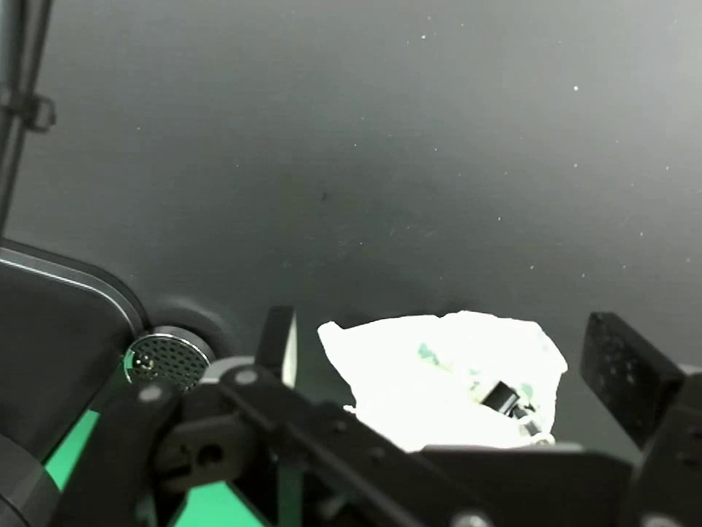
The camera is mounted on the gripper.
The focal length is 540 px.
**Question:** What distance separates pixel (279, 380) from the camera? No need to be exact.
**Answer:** 118 mm

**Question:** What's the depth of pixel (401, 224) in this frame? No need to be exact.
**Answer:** 470 mm

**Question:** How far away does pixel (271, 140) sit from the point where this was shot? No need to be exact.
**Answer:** 445 mm

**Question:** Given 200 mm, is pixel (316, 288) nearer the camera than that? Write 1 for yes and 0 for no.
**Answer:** 0

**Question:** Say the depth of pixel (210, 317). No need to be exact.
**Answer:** 530 mm

